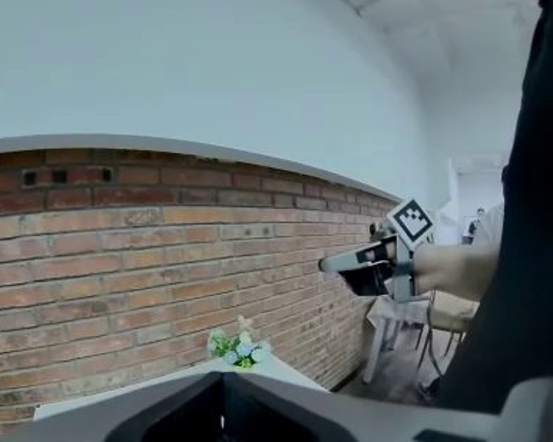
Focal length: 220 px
[request] Estimate how far pixel column 333, row 364 lies from pixel column 323, row 195 in the physical scene. A rough figure will do.
[reply] 108 centimeters
[request] What depth would a depth sensor at the camera report for pixel column 159, row 70? A rough figure will do.
[reply] 43 centimeters
[request] Which object, pixel column 126, row 404 or pixel column 199, row 149, has more distance to the camera?
[reply] Pixel column 199, row 149
